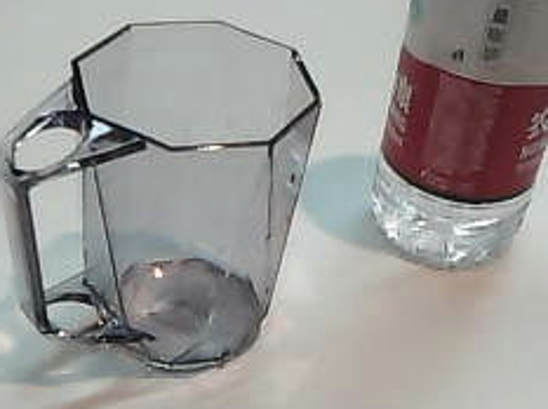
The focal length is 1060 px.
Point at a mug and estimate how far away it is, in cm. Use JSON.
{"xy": [179, 193], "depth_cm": 33.0}
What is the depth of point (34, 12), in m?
0.59
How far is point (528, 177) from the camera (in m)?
0.43
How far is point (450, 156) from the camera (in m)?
0.42
